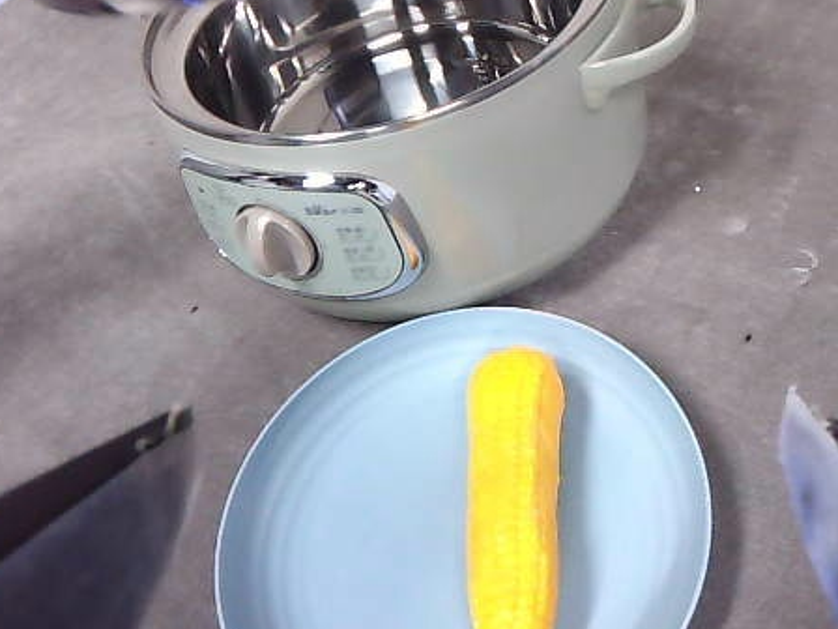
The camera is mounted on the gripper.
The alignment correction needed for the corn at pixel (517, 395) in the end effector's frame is 9 millimeters right and 105 millimeters down.
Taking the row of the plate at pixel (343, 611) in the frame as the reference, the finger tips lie above it.
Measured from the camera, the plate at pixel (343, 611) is 335 millimeters away.
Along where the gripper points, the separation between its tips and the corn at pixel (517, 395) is 192 millimeters.
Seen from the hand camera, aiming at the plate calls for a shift down.
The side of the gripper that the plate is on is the left.
